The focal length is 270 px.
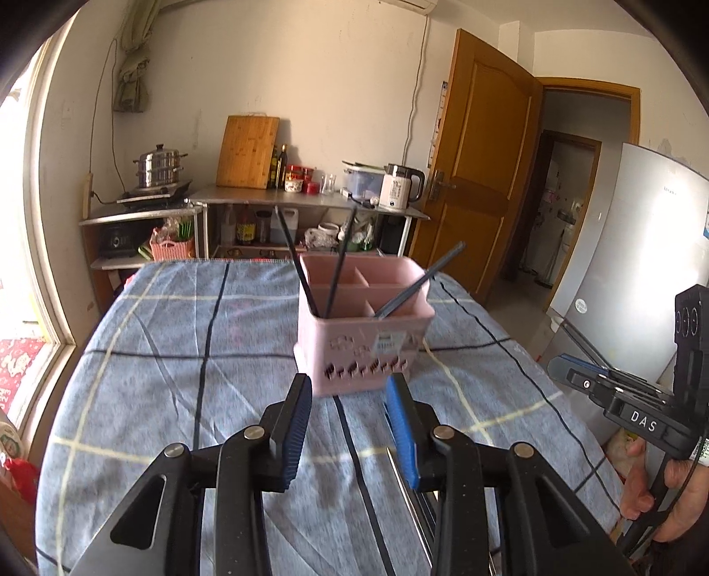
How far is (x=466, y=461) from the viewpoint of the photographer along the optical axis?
6.3 cm

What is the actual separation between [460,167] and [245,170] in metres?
1.22

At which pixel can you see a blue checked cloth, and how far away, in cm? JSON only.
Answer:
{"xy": [177, 355], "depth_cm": 31.0}

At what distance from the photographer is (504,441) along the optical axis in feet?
0.92

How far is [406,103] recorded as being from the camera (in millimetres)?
1343

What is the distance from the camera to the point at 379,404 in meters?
0.32

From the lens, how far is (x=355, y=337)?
28.5cm

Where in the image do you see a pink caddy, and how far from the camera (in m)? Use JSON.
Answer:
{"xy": [361, 355], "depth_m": 0.304}

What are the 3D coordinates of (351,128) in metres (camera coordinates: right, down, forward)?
(-0.002, -1.096, 1.376)

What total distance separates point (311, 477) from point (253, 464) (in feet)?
0.63

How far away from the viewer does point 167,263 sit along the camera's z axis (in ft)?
1.67

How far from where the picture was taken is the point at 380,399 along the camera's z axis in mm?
323

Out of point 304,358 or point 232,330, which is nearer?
point 304,358

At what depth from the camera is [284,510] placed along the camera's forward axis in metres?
0.19

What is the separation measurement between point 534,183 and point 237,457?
11.637ft

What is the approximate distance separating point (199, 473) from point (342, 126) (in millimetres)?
1734

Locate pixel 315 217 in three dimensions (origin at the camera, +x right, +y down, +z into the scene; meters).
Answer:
(-0.223, -0.579, 1.626)

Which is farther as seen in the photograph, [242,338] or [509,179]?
[509,179]

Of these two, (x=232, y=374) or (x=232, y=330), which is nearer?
(x=232, y=374)
